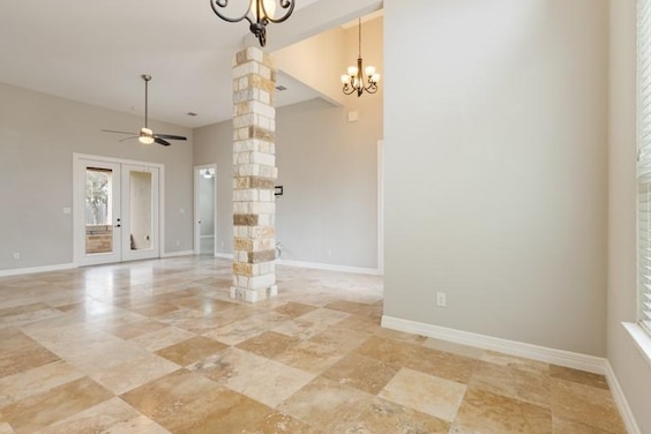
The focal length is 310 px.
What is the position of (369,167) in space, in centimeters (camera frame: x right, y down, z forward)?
(84, -94, 593)

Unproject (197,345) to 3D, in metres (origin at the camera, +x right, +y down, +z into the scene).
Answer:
(-1.11, 1.12, 2.68)

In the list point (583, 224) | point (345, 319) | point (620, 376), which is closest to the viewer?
point (620, 376)

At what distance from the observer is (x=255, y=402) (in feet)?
6.16

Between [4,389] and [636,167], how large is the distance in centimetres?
406

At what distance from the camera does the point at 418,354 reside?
8.36 ft

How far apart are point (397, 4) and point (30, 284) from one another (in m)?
6.63

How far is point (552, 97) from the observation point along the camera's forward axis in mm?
2391

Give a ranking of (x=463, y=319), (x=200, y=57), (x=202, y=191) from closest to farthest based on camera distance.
(x=463, y=319), (x=200, y=57), (x=202, y=191)

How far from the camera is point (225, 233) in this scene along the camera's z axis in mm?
8224

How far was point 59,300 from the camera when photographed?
4.05 metres

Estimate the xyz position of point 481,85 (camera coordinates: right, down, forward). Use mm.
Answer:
(1326, -1114, 2660)

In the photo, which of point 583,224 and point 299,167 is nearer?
point 583,224

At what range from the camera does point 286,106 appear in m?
7.02

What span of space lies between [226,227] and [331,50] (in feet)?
16.3

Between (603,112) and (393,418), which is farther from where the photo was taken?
(603,112)

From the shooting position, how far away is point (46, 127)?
6.10 meters

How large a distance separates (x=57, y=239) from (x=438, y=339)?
7.43 meters

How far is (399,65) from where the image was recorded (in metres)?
3.05

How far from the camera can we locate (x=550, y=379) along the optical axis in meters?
2.19

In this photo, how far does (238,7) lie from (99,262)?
6378 millimetres

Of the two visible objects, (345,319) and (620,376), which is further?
(345,319)

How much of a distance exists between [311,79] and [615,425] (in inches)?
213
